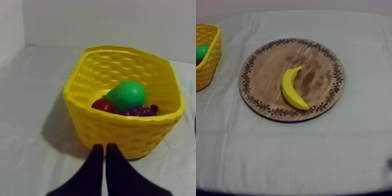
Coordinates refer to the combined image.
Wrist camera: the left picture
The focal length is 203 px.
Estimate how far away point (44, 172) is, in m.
0.308
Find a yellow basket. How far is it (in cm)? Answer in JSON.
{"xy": [133, 136], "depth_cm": 28.1}
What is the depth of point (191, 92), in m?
0.517
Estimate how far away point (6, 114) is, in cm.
41.0
